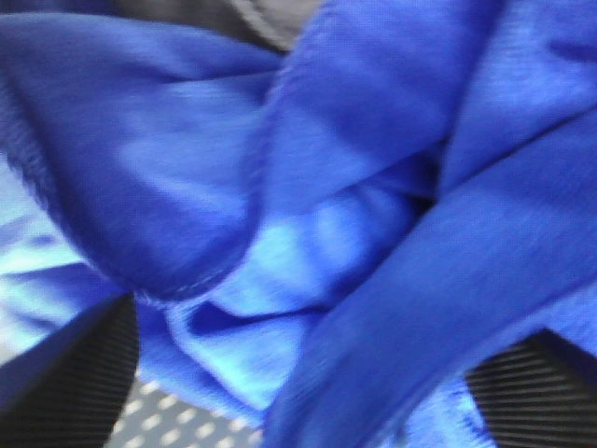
* **finger alignment to the crumpled blue towel at [187, 168]:** Left 32 millimeters, up 34 millimeters
* **move to the basket at [169, 425] in tool frame:** Left 53 millimeters, down 85 millimeters, forward 50 millimeters
* **gripper approach distance the crumpled blue towel at [187, 168]:** 30 millimeters
